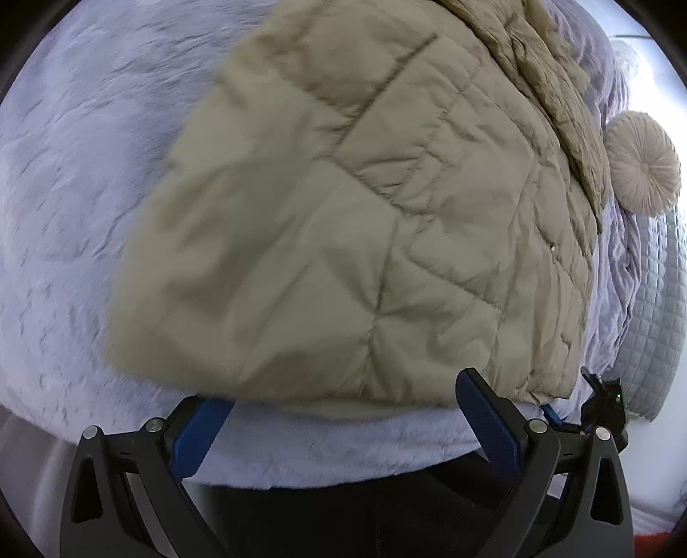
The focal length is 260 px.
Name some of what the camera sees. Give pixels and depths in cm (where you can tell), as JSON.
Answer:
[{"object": "large beige quilted puffer jacket", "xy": [352, 241], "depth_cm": 10.8}, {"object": "round beige pleated cushion", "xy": [642, 161]}, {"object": "quilted grey blanket", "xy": [661, 309]}, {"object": "pale lilac plush cover", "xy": [77, 180]}]

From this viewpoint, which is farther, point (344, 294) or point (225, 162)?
point (344, 294)

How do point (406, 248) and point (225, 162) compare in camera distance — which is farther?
point (406, 248)

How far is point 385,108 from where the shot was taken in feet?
0.32

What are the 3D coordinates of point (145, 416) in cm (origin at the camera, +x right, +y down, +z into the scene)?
(-10.5, 6.4, 9.9)

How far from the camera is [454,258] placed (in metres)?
0.13

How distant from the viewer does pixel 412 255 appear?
12.0 centimetres

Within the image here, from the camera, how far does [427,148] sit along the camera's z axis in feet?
0.37

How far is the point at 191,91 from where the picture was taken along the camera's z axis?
0.284ft

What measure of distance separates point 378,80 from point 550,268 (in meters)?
0.20

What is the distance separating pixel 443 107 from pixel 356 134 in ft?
0.19

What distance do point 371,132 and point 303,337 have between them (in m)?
0.09

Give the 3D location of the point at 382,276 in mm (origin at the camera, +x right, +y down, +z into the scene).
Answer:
(16, -8, 116)

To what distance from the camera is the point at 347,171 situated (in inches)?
3.99

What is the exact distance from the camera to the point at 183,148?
7.1 centimetres

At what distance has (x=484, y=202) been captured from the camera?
132 mm

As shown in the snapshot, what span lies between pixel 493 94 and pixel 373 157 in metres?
0.12

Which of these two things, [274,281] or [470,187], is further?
[470,187]
